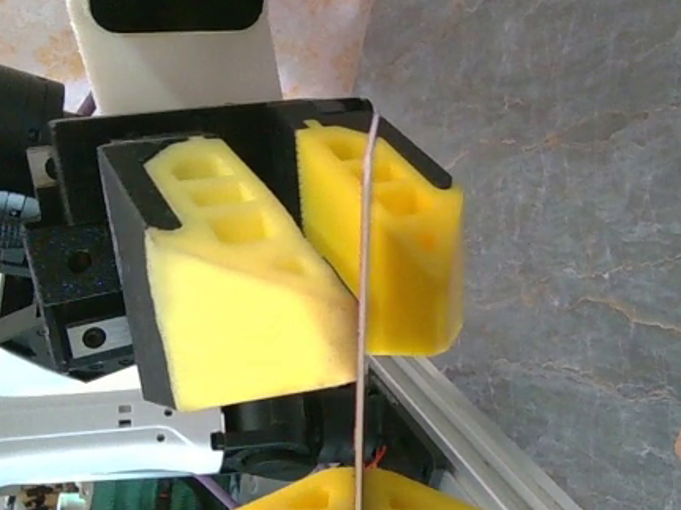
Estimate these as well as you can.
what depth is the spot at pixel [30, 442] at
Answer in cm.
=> Around 40.3 cm.
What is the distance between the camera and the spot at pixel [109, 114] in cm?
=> Around 15.2 cm.
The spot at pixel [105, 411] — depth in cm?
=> Around 42.8 cm.
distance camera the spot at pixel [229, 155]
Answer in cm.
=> Around 12.9 cm.
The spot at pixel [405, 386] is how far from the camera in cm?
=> Around 50.8 cm.
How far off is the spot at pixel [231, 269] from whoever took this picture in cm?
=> Around 9.8 cm.
